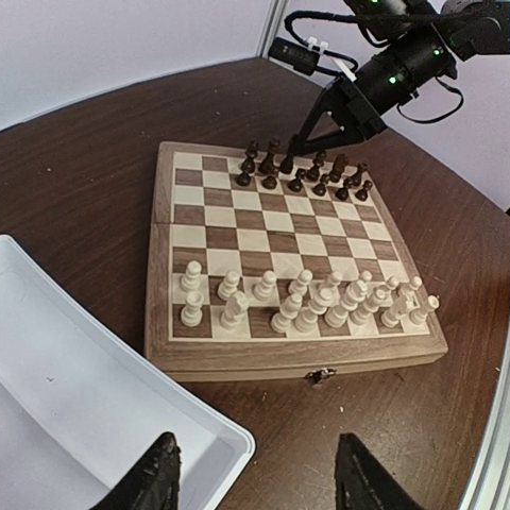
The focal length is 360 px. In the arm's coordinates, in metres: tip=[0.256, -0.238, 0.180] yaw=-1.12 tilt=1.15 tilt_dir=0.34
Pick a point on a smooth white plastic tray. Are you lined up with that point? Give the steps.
Smooth white plastic tray: pixel (34, 408)
Spot straight below the gripper: (208, 488)
Offset right in the image ≈ -0.133 m
Offset up in the image ≈ 0.040 m
Image right, in the arm's axes = (cos(yaw), sin(yaw)) = (cos(-1.12), sin(-1.12)) = (0.436, -0.900)
Image up, in the arm's axes = (-sin(yaw), cos(yaw)) = (0.900, 0.436)
Move = offset right * image right + offset up * image up = -0.133 * (0.436, -0.900) + 0.040 * (0.900, 0.436) = (-0.022, 0.137) m
New position = tip + move = (0.256, -0.238) + (-0.022, 0.137) = (0.234, -0.101) m
Length of the move = sqrt((-0.022)^2 + 0.137^2) = 0.139 m
Lined up (within 0.02 m)? 0.139 >= 0.02, so no
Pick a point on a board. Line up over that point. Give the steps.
Board: pixel (249, 231)
Spot straight below the gripper: (208, 488)
Offset right in the image ≈ 0.022 m
Offset up in the image ≈ 0.235 m
Image right, in the arm's axes = (cos(yaw), sin(yaw)) = (cos(-1.12), sin(-1.12)) = (0.436, -0.900)
Image up, in the arm's axes = (-sin(yaw), cos(yaw)) = (0.900, 0.436)
Move = offset right * image right + offset up * image up = 0.022 * (0.436, -0.900) + 0.235 * (0.900, 0.436) = (0.221, 0.083) m
New position = tip + move = (0.256, -0.238) + (0.221, 0.083) = (0.477, -0.155) m
Length of the move = sqrt(0.221^2 + 0.083^2) = 0.236 m
Lined up before moving (within 0.02 m)? 0.236 >= 0.02, so no
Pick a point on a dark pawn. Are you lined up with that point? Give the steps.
Dark pawn: pixel (243, 180)
Spot straight below the gripper: (208, 488)
Offset right in the image ≈ 0.014 m
Offset up in the image ≈ 0.307 m
Image right, in the arm's axes = (cos(yaw), sin(yaw)) = (cos(-1.12), sin(-1.12)) = (0.436, -0.900)
Image up, in the arm's axes = (-sin(yaw), cos(yaw)) = (0.900, 0.436)
Move = offset right * image right + offset up * image up = 0.014 * (0.436, -0.900) + 0.307 * (0.900, 0.436) = (0.282, 0.121) m
New position = tip + move = (0.256, -0.238) + (0.282, 0.121) = (0.538, -0.117) m
Length of the move = sqrt(0.282^2 + 0.121^2) = 0.307 m
Lined up (within 0.02 m)? 0.307 >= 0.02, so no
